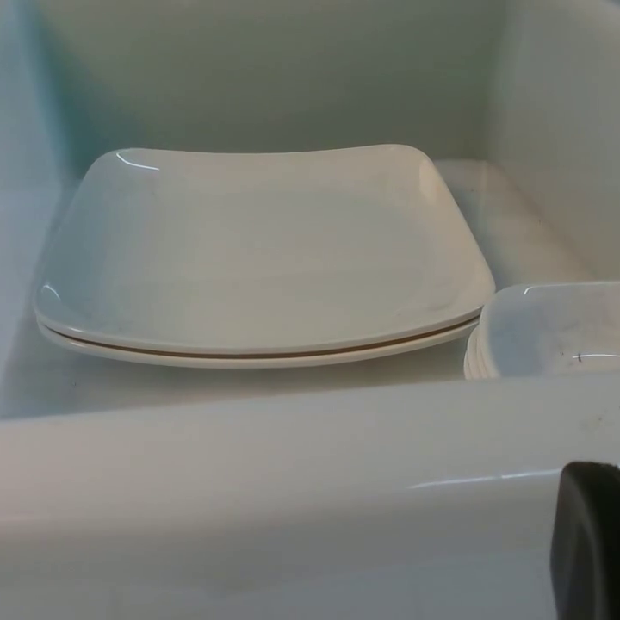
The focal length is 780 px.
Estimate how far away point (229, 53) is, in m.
0.55
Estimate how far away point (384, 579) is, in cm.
14.6
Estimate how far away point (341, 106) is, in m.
0.58
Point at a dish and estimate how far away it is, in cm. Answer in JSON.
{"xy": [271, 252], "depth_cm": 46.2}
